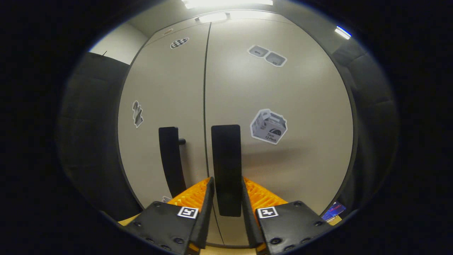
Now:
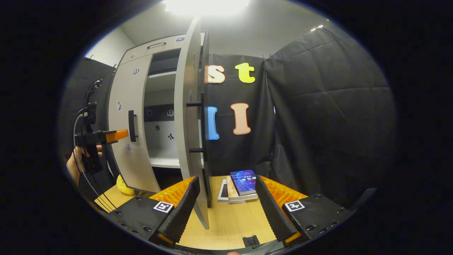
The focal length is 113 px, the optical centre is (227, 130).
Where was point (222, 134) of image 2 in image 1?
hidden
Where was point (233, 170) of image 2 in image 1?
hidden
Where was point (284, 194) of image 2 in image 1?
on the gripper
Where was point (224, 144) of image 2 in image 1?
hidden
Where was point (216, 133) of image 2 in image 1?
hidden
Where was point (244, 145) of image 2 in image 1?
hidden
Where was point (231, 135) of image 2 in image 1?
hidden
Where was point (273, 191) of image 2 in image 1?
on the gripper
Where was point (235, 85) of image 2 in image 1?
hidden
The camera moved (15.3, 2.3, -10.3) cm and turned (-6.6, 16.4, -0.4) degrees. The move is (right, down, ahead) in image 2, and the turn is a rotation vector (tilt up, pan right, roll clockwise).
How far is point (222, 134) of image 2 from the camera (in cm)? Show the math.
Match in image 1: hidden, so can't triangulate
Depth by eye ≈ 50.1 cm
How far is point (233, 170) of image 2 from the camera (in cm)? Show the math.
Match in image 1: hidden, so can't triangulate
Depth by eye ≈ 53.0 cm
